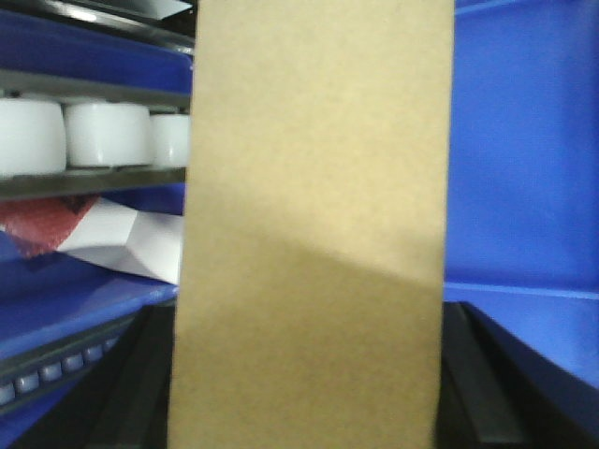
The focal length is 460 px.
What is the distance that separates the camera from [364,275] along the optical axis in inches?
3.28

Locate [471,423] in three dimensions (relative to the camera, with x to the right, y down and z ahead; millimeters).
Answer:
(26, 33, 71)

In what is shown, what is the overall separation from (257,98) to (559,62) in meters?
0.204

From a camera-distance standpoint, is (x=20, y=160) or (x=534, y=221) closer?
(x=20, y=160)

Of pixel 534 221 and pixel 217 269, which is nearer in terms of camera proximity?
pixel 217 269

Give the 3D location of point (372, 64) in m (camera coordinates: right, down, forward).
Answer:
(0.014, -0.027, 0.085)

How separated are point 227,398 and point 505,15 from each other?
24.1 centimetres

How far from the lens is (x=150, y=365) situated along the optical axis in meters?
0.084

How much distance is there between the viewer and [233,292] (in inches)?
3.33

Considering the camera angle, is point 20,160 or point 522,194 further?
point 522,194

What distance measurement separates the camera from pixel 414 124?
0.276 ft

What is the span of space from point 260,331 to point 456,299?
187mm

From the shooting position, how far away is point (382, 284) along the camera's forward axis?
83 mm

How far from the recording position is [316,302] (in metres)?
0.083

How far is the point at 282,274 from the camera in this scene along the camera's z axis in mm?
84

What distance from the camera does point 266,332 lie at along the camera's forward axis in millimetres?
83

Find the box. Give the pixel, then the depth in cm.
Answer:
(313,235), 8.4 cm

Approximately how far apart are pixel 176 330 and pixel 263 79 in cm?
4.9
